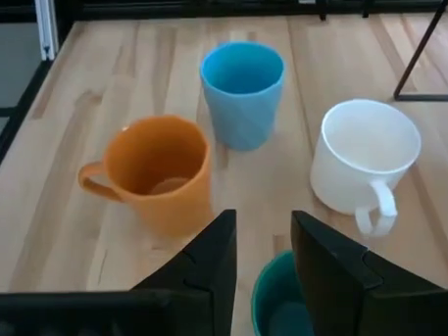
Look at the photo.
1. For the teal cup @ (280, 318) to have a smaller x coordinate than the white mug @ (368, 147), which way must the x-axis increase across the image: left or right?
right
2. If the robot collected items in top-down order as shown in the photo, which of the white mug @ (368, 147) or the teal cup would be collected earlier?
the white mug
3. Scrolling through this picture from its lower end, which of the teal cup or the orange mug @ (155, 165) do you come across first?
the teal cup
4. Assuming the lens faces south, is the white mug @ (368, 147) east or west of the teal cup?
west
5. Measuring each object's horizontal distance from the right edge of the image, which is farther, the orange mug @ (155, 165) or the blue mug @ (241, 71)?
the orange mug
